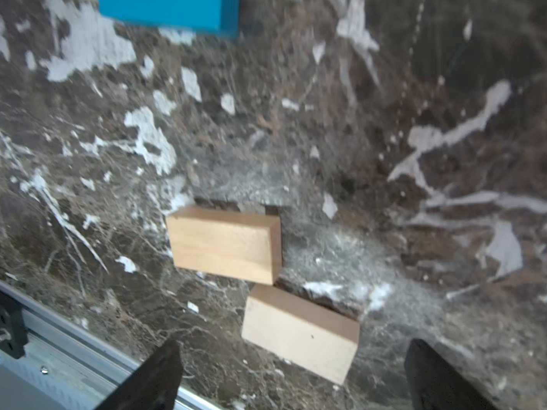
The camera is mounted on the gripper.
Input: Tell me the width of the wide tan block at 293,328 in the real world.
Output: 0.032 m.
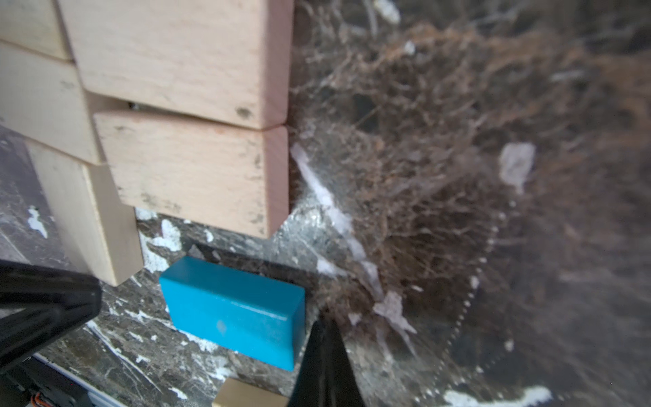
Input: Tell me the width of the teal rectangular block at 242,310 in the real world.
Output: 0.032 m.
